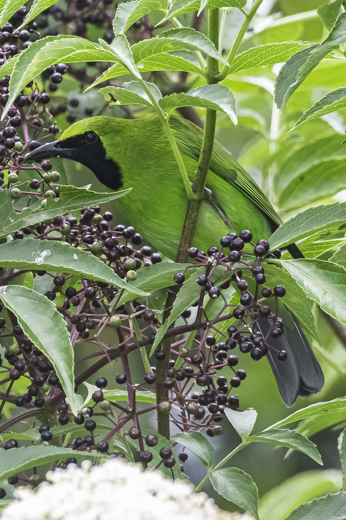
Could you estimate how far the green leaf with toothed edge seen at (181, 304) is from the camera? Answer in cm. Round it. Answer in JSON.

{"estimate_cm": 36}

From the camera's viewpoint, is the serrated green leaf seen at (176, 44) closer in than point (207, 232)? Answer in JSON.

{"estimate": true}

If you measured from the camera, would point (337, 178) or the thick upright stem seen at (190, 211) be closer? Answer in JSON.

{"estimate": "thick upright stem seen at (190, 211)"}

